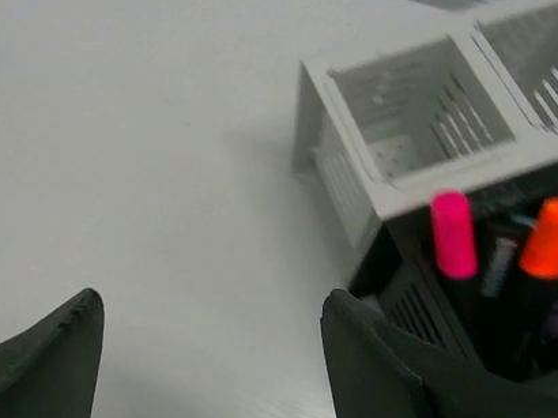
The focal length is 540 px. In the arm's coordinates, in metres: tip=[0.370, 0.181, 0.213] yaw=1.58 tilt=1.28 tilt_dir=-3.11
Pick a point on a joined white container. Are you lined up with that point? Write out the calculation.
Joined white container: at (342, 181)
Going straight down, the gripper lands at: (242, 401)
Offset right in the picture ≈ 0.070 m
Offset up in the picture ≈ 0.127 m
Picture right, in the arm's axes = (cos(yaw), sin(yaw)) = (cos(1.58), sin(1.58)) = (-0.009, 1.000)
Picture up, in the arm's axes = (-sin(yaw), cos(yaw)) = (-1.000, -0.009)
Move = offset right × picture right + offset up × picture up = 0.070 × (-0.009, 1.000) + 0.127 × (-1.000, -0.009) = (-0.128, 0.069) m
Target = tip + move = (0.370, 0.181) + (-0.128, 0.069) = (0.242, 0.250) m
Length of the move = √((-0.128)² + 0.069²) = 0.145 m
Lined up (within 0.02 m)? 0.145 ≥ 0.02, so no
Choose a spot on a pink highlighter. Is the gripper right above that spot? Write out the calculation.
Pink highlighter: at (452, 236)
Going straight down, the gripper lands at: (242, 401)
Offset right in the picture ≈ 0.101 m
Offset up in the picture ≈ 0.052 m
Picture right, in the arm's axes = (cos(yaw), sin(yaw)) = (cos(1.58), sin(1.58)) = (-0.009, 1.000)
Picture up, in the arm's axes = (-sin(yaw), cos(yaw)) = (-1.000, -0.009)
Move = offset right × picture right + offset up × picture up = 0.101 × (-0.009, 1.000) + 0.052 × (-1.000, -0.009) = (-0.053, 0.101) m
Target = tip + move = (0.370, 0.181) + (-0.053, 0.101) = (0.317, 0.282) m
Length of the move = √((-0.053)² + 0.101²) = 0.114 m
Lined up (within 0.02 m)? 0.114 ≥ 0.02, so no
